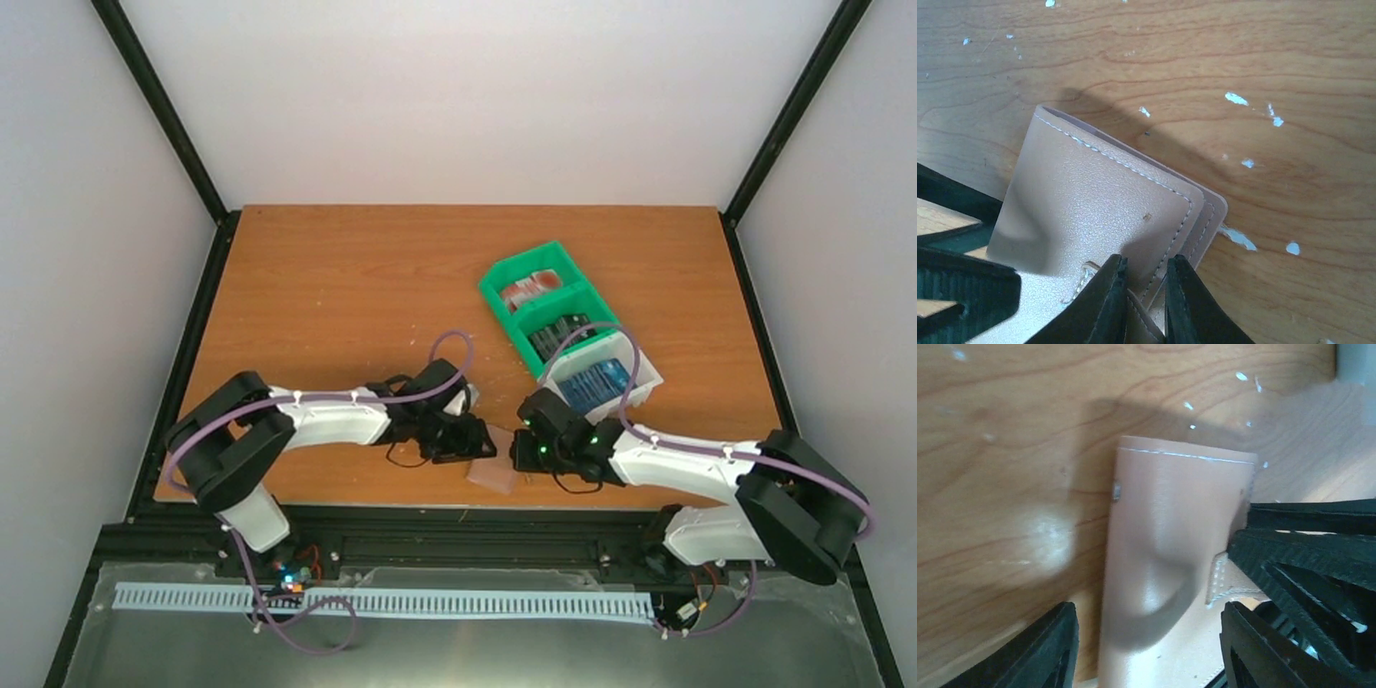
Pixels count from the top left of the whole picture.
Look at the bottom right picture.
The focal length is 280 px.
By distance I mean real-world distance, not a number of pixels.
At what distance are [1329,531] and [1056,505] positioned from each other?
0.107 meters

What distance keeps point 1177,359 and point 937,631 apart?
0.107m

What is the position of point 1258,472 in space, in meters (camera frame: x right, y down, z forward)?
(0.060, -0.023, 0.146)

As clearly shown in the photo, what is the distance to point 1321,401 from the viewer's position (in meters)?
0.167

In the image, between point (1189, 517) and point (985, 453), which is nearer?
point (985, 453)

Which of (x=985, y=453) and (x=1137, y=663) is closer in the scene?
(x=985, y=453)

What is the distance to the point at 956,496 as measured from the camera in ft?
0.216

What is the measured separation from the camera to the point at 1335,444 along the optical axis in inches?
7.90

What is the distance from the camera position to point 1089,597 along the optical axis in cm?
10.1

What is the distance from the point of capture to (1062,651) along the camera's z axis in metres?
0.083

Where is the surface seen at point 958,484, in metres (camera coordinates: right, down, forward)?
(-0.044, -0.008, 0.065)

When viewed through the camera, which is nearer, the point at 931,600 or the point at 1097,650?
the point at 931,600

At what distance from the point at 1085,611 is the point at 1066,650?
1.6 cm

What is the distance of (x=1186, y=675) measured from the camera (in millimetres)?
129

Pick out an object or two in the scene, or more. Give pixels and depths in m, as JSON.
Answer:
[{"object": "card holder", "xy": [1175, 552], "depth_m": 0.096}]

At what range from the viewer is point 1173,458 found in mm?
84

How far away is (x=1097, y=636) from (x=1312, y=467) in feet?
0.569

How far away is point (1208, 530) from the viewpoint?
106 mm
